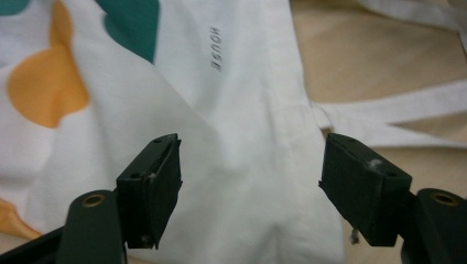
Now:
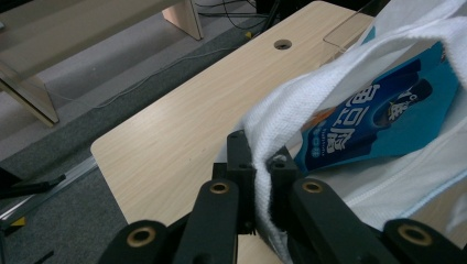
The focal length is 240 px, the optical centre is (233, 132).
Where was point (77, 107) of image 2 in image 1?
out of view
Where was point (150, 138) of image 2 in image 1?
out of view
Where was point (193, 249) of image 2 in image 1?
on the gripper
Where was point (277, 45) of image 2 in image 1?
out of view
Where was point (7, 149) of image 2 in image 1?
out of view
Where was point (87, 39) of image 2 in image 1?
out of view
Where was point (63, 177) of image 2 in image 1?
out of view
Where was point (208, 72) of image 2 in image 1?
out of view
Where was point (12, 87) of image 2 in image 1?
out of view
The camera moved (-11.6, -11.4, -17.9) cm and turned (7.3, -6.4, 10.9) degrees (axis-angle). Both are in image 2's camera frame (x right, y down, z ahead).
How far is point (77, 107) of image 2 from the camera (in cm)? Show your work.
In image 1: out of view, so can't triangulate
Depth ≈ 157.3 cm
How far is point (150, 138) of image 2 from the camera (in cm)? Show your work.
In image 1: out of view, so can't triangulate
Depth ≈ 52.3 cm
